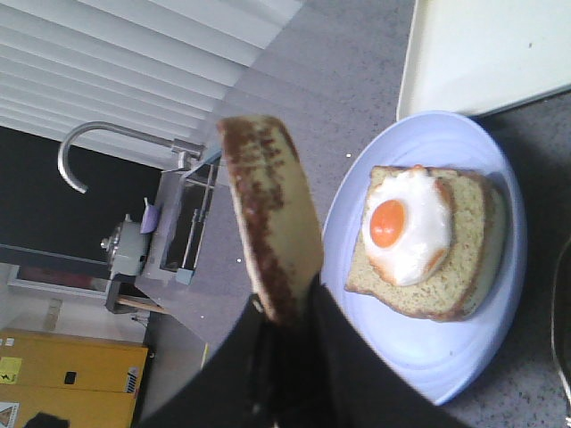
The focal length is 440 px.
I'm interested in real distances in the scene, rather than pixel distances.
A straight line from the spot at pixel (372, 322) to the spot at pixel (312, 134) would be 30.6 centimeters long.
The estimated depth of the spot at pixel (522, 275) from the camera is 24.1 centimeters.
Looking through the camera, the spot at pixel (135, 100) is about 135.8 centimeters away.
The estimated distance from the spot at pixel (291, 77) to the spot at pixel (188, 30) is 32.3 centimeters.
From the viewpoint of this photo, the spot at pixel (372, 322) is 37.1 centimeters away.
